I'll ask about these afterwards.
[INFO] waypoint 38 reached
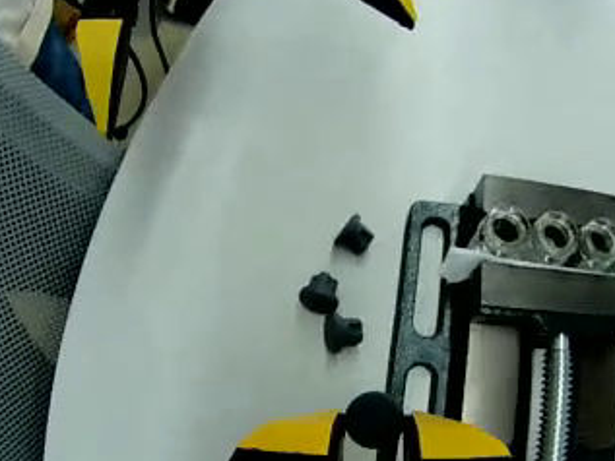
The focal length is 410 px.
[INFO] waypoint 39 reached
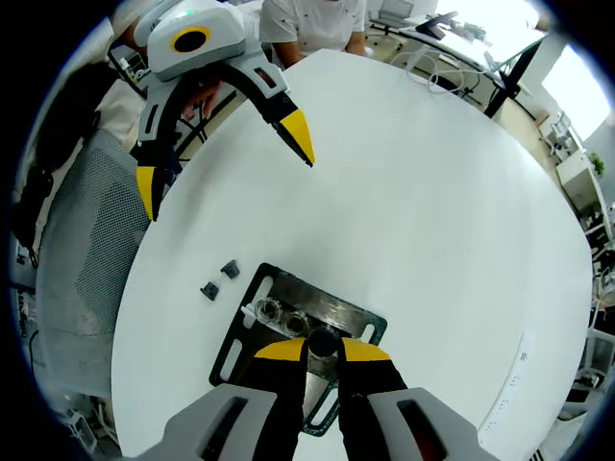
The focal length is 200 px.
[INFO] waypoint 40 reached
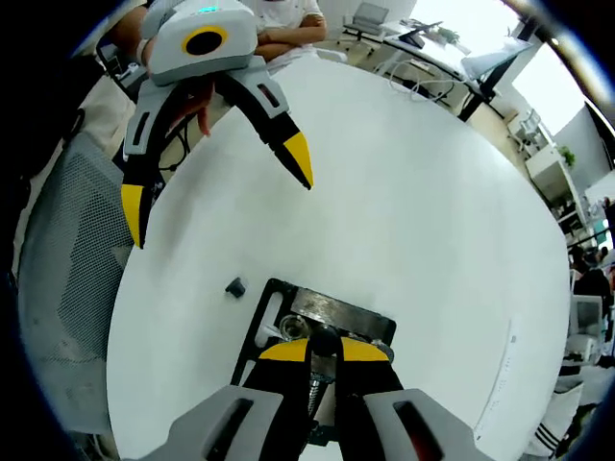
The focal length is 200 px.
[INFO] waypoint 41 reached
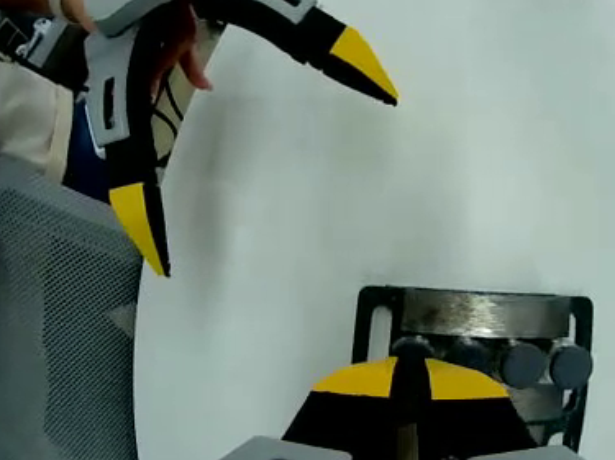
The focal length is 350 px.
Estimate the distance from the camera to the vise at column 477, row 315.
roughly 141 mm
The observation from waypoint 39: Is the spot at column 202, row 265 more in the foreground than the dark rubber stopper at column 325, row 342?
no
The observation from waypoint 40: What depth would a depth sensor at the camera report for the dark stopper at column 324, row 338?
roughly 122 mm
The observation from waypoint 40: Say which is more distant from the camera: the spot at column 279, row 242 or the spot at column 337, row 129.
the spot at column 337, row 129
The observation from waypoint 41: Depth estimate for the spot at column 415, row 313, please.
roughly 149 mm
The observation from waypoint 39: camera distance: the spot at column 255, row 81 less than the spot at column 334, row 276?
yes
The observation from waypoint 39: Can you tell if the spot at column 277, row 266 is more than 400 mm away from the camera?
no
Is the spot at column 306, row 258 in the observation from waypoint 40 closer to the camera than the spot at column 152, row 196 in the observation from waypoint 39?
no
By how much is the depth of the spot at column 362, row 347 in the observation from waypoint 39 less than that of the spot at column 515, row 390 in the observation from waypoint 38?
46 mm
